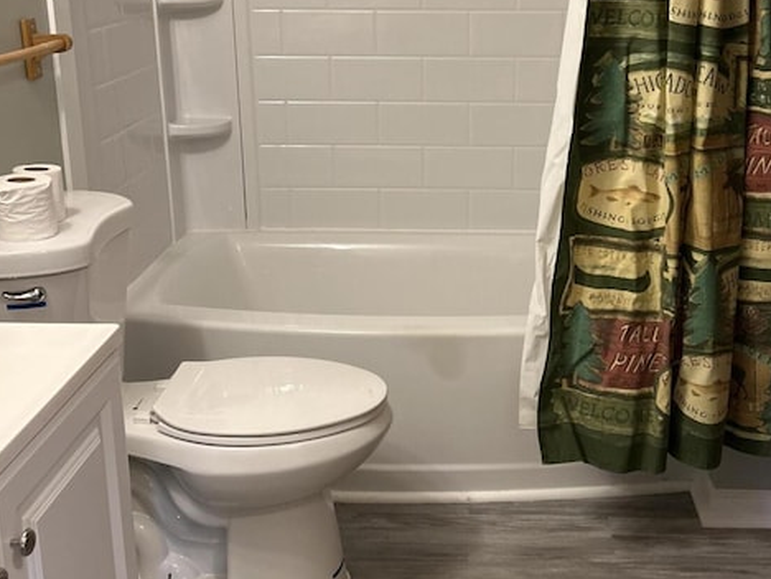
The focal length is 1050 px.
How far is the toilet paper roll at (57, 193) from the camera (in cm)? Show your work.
Edge pixels: (14, 167), (64, 221)
Physical size ≈ 13.7 cm
Size in pixels = √((64 - 14)² + (221 - 167)²) = 74 px
Depth = focal length · physical size / size in pixels = 1050 · 13.7 / 74 = 194.4 cm
